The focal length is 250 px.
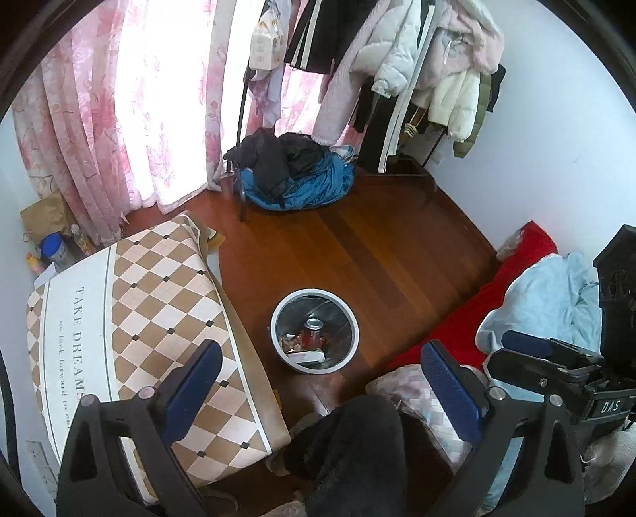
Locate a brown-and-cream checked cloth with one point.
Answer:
[158,318]

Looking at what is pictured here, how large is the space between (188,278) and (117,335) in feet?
0.664

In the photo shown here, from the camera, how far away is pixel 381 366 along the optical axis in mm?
907

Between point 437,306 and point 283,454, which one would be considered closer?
point 283,454

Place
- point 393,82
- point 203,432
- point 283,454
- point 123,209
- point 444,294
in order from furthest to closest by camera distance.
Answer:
1. point 444,294
2. point 123,209
3. point 393,82
4. point 283,454
5. point 203,432

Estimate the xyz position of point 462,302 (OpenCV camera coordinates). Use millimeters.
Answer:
(809, 180, 1208)

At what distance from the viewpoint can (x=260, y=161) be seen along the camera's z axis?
39.03 inches

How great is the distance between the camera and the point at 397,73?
61.7cm

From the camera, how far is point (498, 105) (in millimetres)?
1006

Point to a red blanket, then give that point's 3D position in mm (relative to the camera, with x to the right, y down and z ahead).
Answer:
[477, 313], at (524, 145, 680)

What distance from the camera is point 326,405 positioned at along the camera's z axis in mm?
780

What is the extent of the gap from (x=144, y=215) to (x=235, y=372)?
1058 mm

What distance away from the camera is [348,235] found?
1.239 meters

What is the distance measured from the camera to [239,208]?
1.164m

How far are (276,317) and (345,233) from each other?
28.78 inches

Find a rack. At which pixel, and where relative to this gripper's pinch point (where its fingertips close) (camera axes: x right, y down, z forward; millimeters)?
(244, 113), offset (-338, -740, 763)

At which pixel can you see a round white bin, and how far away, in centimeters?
(314, 336), 77.4 centimeters

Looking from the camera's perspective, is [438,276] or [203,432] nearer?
[203,432]

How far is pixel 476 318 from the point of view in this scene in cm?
65.5

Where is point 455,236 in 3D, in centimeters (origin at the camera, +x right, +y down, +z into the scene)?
(95.1, -23.7, 151.1)

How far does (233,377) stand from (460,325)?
705mm
